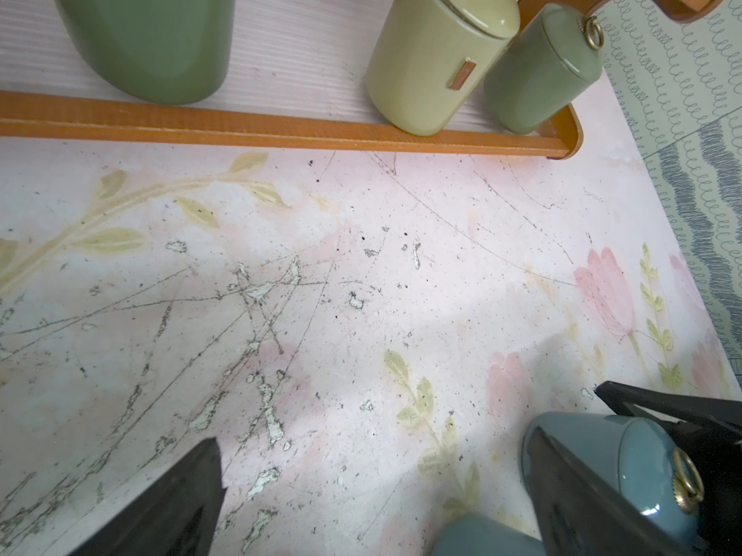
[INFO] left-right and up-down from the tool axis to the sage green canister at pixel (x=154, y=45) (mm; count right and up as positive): -101, +110
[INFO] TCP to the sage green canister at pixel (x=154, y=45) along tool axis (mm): 110
